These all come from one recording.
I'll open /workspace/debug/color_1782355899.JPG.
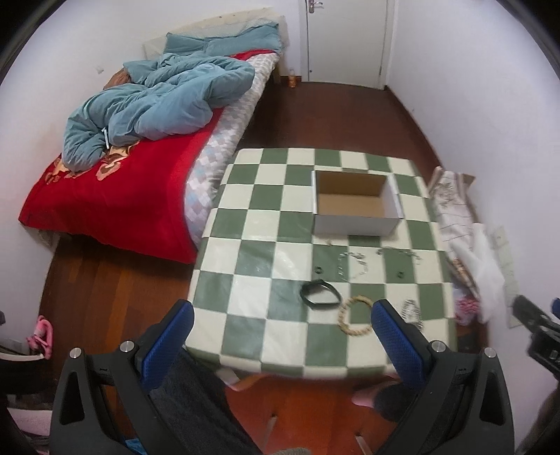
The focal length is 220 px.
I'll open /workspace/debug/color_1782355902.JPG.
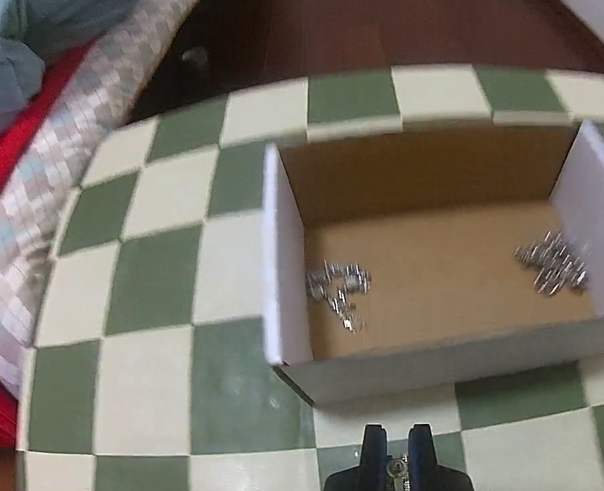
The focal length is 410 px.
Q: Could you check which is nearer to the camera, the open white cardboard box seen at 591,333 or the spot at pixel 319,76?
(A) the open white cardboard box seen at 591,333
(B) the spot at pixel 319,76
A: (A)
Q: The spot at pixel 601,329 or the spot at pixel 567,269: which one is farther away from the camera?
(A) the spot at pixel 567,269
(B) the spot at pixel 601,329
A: (A)
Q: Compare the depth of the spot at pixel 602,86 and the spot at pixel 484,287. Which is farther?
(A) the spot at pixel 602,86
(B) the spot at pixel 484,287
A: (A)
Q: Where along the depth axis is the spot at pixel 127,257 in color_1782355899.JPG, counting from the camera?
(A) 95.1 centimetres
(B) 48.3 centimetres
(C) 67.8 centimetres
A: (A)
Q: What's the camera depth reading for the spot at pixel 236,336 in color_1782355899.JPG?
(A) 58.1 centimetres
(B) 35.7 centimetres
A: (B)
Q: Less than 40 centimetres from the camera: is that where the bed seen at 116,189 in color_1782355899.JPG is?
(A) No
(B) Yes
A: (A)
